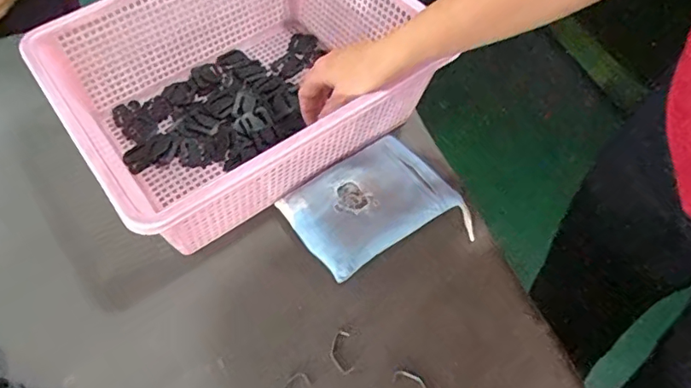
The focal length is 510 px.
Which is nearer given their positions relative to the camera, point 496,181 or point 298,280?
point 298,280

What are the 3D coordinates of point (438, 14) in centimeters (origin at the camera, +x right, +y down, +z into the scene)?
(7.7, -15.1, 44.6)

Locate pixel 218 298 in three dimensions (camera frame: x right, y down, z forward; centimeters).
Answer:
(-13.0, 10.7, 51.0)

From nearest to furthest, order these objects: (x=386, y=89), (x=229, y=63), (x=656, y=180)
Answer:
(x=386, y=89)
(x=656, y=180)
(x=229, y=63)

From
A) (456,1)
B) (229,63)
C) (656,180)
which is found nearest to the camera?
(456,1)

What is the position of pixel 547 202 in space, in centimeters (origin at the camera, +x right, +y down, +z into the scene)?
(23.3, 1.0, 62.7)

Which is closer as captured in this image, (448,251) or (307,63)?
(448,251)

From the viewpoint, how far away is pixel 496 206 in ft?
2.113

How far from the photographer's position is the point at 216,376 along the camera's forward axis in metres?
0.468

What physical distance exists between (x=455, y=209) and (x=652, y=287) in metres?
0.221

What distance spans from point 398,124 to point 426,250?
166 mm

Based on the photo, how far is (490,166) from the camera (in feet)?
2.091

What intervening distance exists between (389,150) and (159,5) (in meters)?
0.330

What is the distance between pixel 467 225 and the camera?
55.3cm

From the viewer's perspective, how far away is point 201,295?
0.510m

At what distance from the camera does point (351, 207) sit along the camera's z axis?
1.754ft

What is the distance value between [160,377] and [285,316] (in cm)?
13.1

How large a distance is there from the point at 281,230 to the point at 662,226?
400 mm

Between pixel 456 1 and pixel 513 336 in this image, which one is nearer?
pixel 456 1

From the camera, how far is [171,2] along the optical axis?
2.014 ft

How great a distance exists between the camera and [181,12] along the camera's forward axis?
0.631 m

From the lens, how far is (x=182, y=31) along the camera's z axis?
645mm

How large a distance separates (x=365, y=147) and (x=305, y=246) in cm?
14.2
